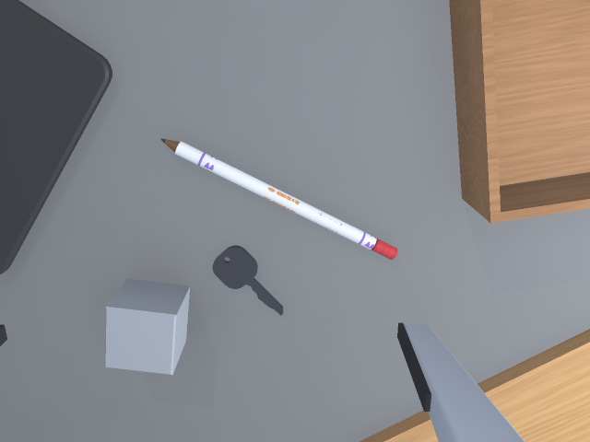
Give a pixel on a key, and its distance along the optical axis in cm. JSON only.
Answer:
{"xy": [242, 274], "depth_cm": 30.4}

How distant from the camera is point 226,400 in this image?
336mm

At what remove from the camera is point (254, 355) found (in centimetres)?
32.5

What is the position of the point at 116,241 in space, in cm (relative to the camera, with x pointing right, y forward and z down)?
(-10.6, 30.2, 1.2)

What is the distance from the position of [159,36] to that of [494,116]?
17.3 centimetres

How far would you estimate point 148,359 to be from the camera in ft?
0.926

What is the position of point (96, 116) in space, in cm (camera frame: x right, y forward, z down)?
(-10.9, 27.9, -5.8)

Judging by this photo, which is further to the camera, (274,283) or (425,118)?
(274,283)

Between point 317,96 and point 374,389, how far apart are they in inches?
7.52

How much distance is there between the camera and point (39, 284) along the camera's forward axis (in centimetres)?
31.1

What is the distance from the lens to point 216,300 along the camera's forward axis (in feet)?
1.028

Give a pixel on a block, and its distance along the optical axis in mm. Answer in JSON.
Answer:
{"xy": [146, 326], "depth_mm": 276}

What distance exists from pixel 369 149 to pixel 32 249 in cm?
20.7

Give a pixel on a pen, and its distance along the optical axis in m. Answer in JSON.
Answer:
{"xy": [281, 198], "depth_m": 0.285}

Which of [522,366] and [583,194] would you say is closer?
[583,194]

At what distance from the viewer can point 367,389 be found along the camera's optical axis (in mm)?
333

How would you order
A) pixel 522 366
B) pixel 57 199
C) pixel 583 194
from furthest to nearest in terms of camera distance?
pixel 522 366 → pixel 57 199 → pixel 583 194

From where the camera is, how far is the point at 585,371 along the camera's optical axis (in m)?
0.324

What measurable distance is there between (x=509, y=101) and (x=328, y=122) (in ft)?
0.319

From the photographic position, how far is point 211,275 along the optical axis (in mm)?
308
